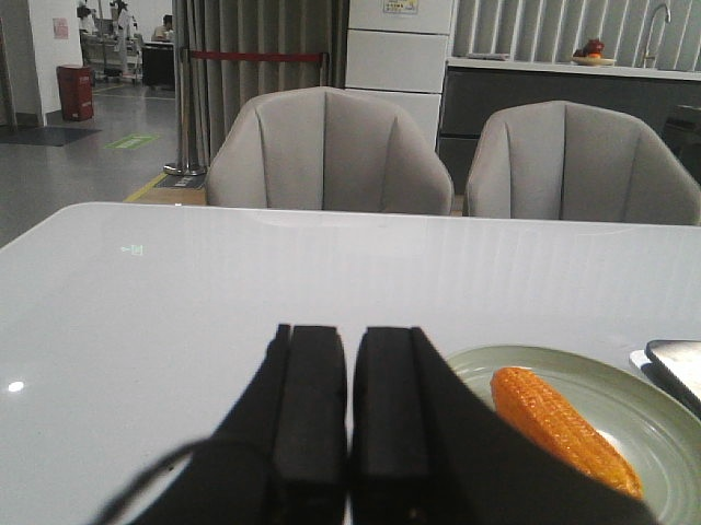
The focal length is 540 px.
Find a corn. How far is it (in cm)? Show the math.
Pixel: (529, 404)
Endpoints: (493, 376), (642, 490)
Size in the image = sqrt((642 - 493)^2 + (490 - 376)^2) = 188 px
Actual size: about 12.0 cm
Depth = focal length * actual size / size in the image = 540 * 12.0 / 188 = 34.5 cm
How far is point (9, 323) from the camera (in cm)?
50.9
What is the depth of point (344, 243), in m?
0.75
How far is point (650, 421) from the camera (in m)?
0.40
